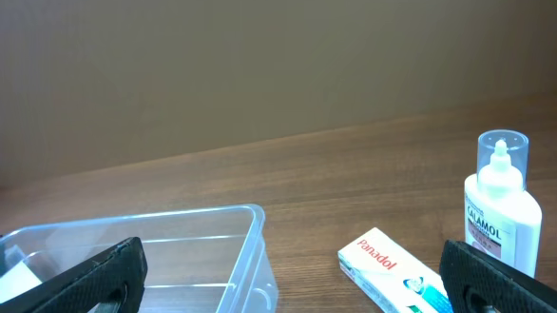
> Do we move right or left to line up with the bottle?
The answer is right.
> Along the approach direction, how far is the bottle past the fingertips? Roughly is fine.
About 4 inches along the axis.
